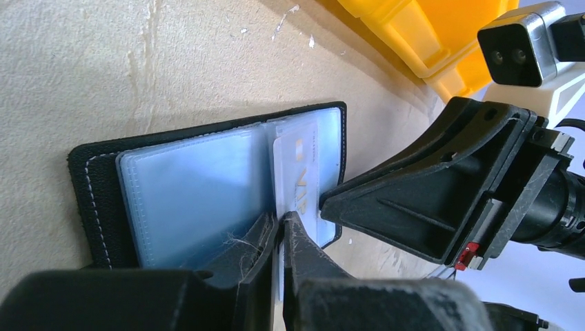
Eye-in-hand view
**Question:** side-to-side offset of the card holder at x=92, y=156 from fingertips
**Answer:** Left: 58 mm

**Question:** Figure out the distance from the fingertips to the white credit card at x=295, y=148.
**Answer:** About 38 mm

**Question:** What's the distance to the card holder at x=92, y=156 from the camera position?
**Answer:** About 94 mm

